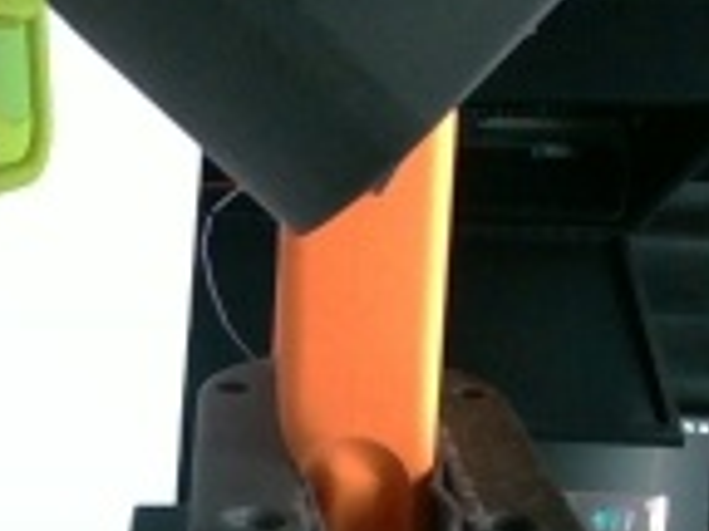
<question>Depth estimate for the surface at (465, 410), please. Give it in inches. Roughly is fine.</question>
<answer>About 4in.</answer>
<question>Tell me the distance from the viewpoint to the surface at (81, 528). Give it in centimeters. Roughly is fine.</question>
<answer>About 32cm.</answer>
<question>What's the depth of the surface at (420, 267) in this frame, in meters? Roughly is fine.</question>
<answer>About 0.08m.</answer>
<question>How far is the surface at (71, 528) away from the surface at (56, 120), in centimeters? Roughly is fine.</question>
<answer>About 12cm.</answer>
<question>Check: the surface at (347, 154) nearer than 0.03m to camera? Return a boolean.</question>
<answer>False</answer>
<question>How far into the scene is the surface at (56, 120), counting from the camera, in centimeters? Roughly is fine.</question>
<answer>About 30cm.</answer>
